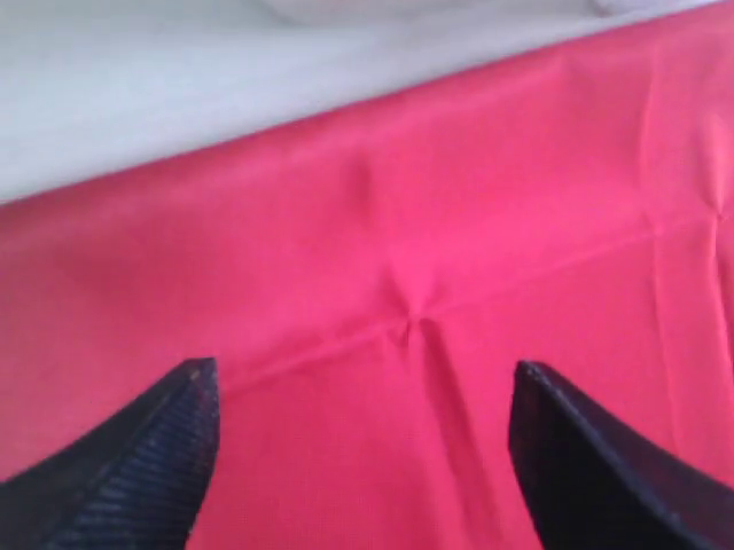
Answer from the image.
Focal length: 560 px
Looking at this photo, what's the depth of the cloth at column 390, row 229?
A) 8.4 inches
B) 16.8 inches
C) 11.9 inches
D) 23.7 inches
C)
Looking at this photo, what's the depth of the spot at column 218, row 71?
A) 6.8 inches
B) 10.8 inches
B)
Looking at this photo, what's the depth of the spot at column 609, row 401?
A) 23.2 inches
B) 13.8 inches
B)
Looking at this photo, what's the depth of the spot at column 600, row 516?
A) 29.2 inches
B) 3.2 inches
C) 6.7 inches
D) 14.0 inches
B)
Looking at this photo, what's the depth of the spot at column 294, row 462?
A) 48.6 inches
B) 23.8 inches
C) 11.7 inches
C)
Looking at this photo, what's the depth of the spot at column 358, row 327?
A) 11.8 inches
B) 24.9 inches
A)
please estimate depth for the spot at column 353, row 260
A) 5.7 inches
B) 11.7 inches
B)
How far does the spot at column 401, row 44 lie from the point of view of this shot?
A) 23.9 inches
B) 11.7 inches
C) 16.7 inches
B)
